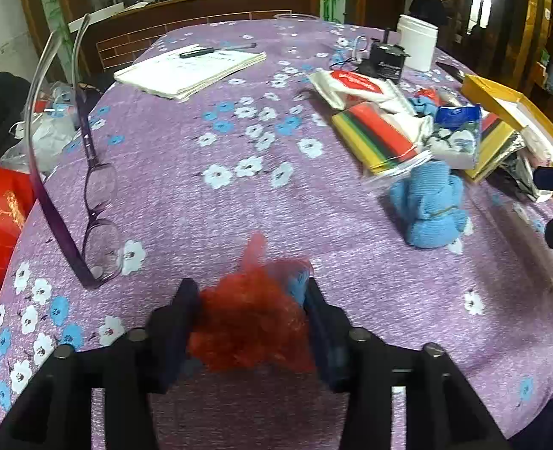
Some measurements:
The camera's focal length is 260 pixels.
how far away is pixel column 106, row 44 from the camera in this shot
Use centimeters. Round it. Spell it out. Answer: Eighty-four centimetres.
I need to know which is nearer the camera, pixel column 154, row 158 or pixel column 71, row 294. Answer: Pixel column 71, row 294.
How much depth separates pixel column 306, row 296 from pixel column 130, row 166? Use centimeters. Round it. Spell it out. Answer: Nine centimetres.
